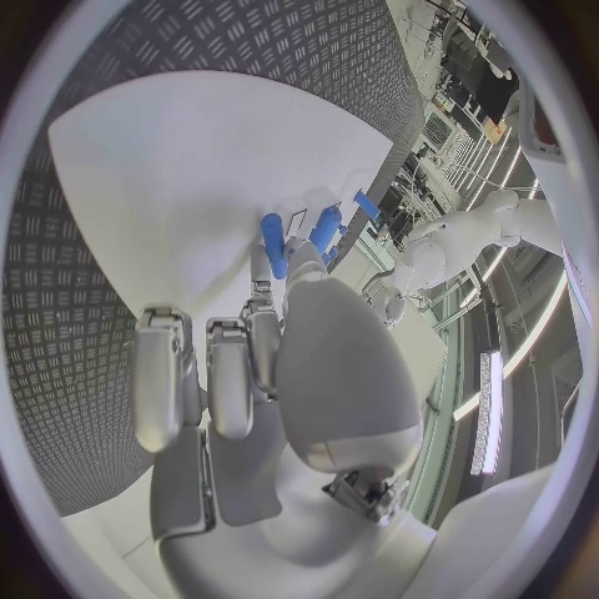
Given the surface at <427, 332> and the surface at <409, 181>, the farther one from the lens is the surface at <427, 332>.
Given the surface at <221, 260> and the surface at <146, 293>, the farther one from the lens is the surface at <221, 260>.
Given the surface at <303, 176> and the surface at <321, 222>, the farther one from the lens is the surface at <321, 222>.
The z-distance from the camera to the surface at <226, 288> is 13.3 cm.
